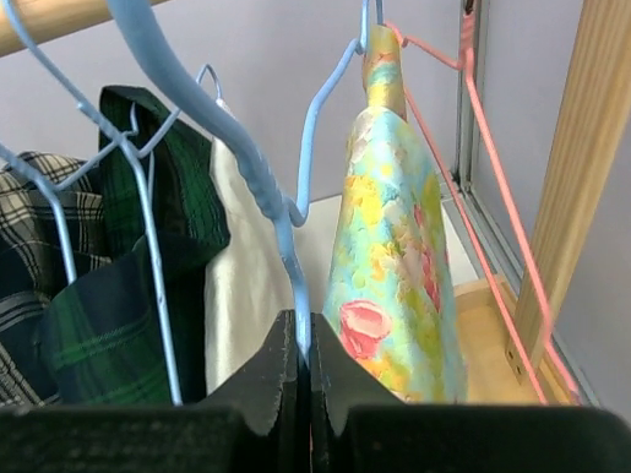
**When you look at this picture and think about how far things are from the camera, which would you say is nearer, the spot at (42, 221) or the spot at (14, 401)?**
The spot at (14, 401).

**ok so the spot at (420, 107) and the spot at (404, 227), which one is further away from the camera in this shot**
The spot at (420, 107).

**i need the depth for the spot at (533, 43)
(Unit: centimeters)**
57.6 cm.

**Do you think the spot at (43, 255) or the spot at (365, 244) is closer to the camera?**
The spot at (365, 244).

**Find the distance between the spot at (14, 401) and the spot at (420, 107). (Unit: centimeters)**
68.9 cm.

**distance from the spot at (42, 221) to the spot at (533, 43)? (Unit: centimeters)**
56.5 cm.

